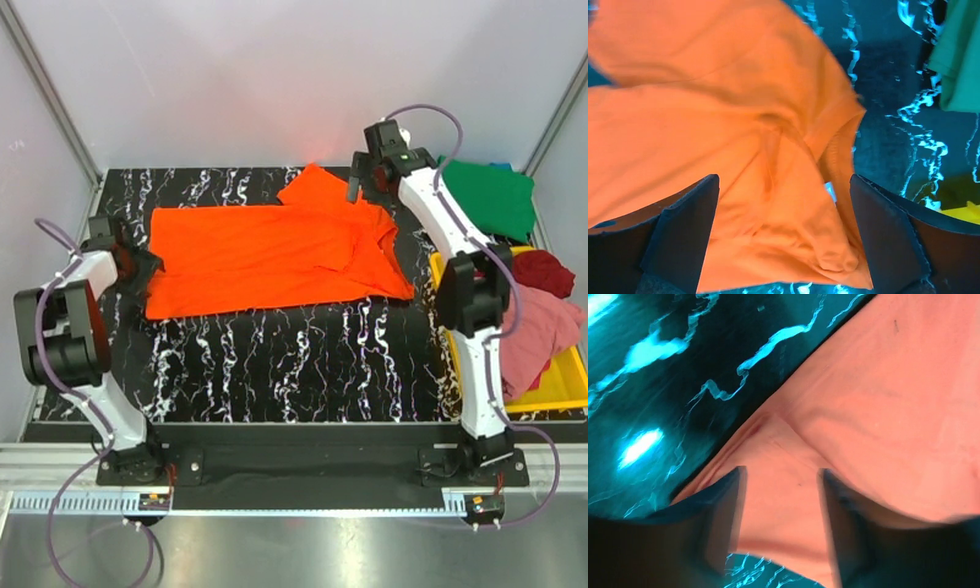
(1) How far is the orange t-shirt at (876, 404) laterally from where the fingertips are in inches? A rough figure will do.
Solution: right by 3 inches
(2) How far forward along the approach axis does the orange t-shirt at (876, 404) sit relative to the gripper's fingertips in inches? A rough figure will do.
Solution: around 3 inches
